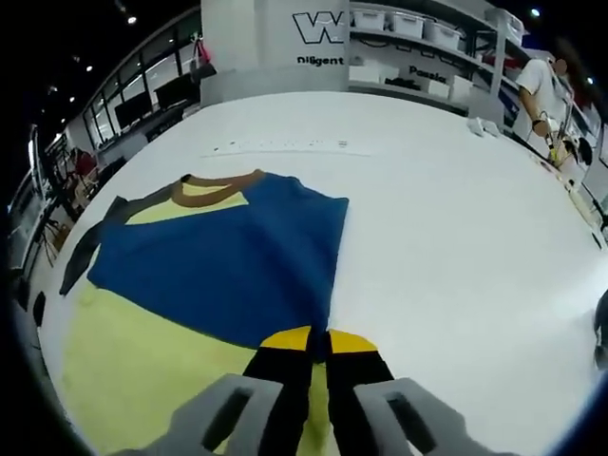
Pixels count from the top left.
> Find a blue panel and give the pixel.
(228, 261)
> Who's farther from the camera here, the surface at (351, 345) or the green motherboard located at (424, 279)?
I don't see the green motherboard anywhere in the frame.
